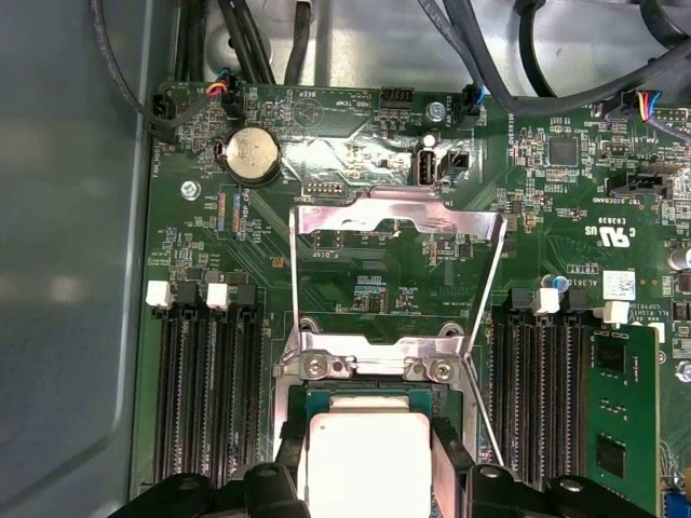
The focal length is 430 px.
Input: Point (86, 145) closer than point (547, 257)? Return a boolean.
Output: true
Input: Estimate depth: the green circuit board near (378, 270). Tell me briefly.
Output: 16.5 cm from the camera.
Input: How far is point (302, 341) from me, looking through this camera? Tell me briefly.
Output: Maybe 15.8 cm.
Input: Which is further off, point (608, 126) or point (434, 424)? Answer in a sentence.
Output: Point (608, 126) sits farther back.
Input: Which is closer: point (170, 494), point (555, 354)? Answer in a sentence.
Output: That's point (170, 494).
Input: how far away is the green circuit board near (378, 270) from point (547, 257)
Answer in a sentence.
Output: They're about 6.7 cm apart.
